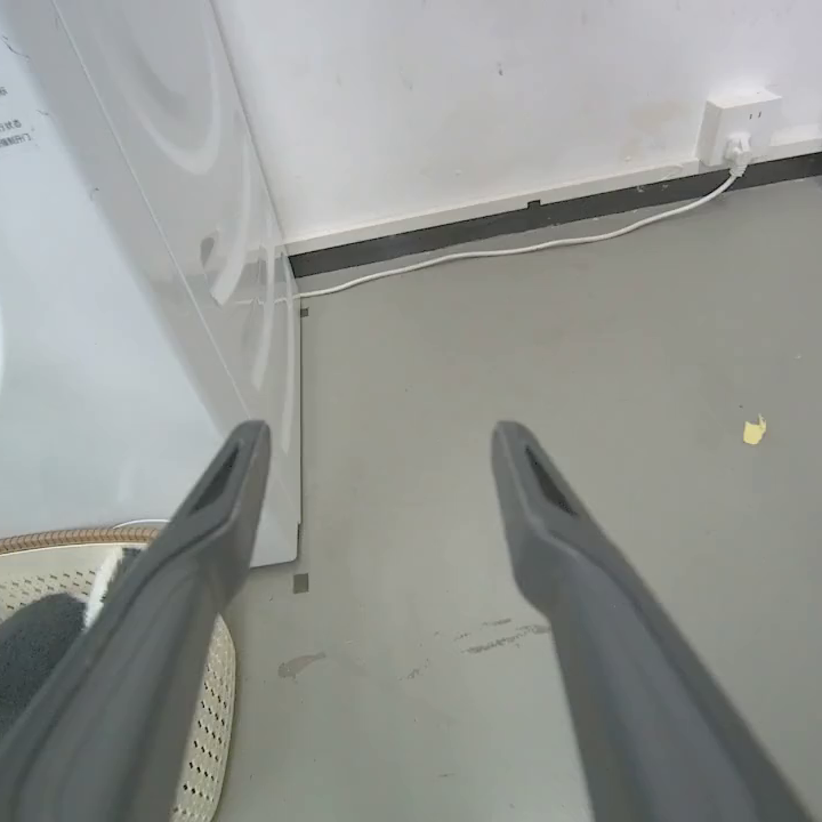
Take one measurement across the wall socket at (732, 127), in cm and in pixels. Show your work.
Real size ≈ 10.6 cm
Edge pixels: (700, 133), (778, 120)
Apparent size = √((778 − 700)² + (133 − 120)²) = 79 px
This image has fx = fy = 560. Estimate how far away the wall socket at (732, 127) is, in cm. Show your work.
Distance = focal length × real size / apparent size = 560 × 10.6 / 79 = 75.1 cm
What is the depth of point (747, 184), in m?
0.878
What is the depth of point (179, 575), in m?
0.076
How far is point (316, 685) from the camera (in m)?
0.499
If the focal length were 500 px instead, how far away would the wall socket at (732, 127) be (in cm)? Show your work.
Distance = focal length × real size / apparent size = 500 × 10.6 / 79 = 67.1 cm
